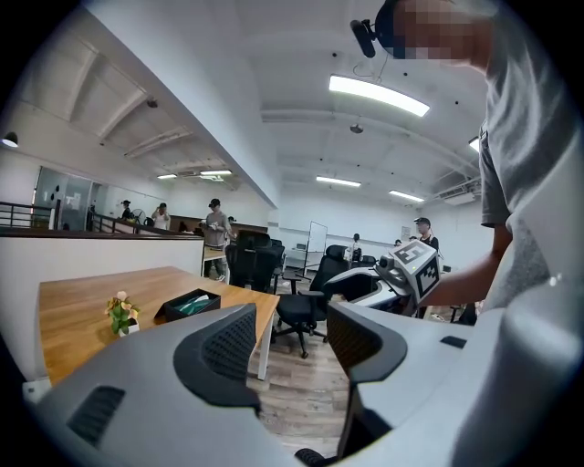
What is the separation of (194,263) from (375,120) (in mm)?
3609

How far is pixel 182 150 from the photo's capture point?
10.651 ft

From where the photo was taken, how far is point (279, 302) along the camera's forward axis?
53.46 inches

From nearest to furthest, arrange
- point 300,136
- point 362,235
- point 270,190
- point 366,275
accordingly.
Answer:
point 366,275 → point 300,136 → point 270,190 → point 362,235

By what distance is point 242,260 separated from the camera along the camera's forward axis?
4.137 feet

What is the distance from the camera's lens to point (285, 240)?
4.902 metres

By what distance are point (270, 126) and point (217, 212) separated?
215.8 cm

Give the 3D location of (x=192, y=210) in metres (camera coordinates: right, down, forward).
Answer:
(-4.116, -1.000, 4.936)

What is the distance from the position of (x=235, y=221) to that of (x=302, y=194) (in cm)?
268.8

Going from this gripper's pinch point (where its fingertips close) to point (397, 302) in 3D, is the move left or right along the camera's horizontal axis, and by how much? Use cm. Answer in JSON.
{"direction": "right", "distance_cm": 15.7}

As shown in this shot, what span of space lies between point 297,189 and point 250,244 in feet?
13.649

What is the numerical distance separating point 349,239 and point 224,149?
4583 millimetres

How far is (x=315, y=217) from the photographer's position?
4854 mm

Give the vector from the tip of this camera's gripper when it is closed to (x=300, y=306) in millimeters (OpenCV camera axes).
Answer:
(87, 689, 1213)

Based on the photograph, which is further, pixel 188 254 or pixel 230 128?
pixel 230 128

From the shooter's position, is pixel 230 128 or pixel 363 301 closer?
pixel 363 301

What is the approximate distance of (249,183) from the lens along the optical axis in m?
2.739

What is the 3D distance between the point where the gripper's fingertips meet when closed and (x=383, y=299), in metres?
0.143

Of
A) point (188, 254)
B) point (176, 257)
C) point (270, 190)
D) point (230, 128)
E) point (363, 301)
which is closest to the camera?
point (363, 301)

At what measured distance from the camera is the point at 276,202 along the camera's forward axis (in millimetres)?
4546

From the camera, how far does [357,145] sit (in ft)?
8.920

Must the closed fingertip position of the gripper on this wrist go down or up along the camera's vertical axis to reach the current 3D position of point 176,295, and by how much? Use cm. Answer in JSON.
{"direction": "down", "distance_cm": 27.6}

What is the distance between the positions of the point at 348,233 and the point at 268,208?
9.951 feet

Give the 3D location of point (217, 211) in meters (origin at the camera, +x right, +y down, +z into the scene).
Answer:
(-1.407, -0.442, 2.420)

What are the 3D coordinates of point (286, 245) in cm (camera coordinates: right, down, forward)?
(-16.0, 41.5, 488.6)

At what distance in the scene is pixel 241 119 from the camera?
5.423 feet

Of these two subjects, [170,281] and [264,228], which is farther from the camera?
[264,228]
